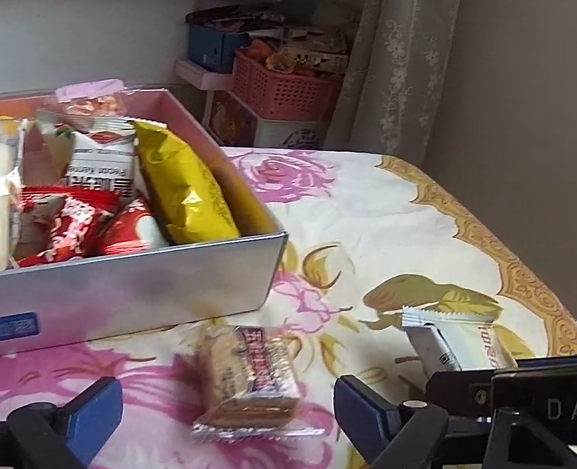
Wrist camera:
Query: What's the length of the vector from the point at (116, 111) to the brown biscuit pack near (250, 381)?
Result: approx. 17 cm
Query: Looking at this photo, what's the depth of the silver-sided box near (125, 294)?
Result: approx. 16 cm
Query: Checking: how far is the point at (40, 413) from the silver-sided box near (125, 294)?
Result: approx. 8 cm
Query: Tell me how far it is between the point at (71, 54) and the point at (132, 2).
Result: approx. 20 cm
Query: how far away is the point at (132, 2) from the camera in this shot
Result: approx. 93 cm
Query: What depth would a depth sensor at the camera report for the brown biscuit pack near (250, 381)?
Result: approx. 15 cm
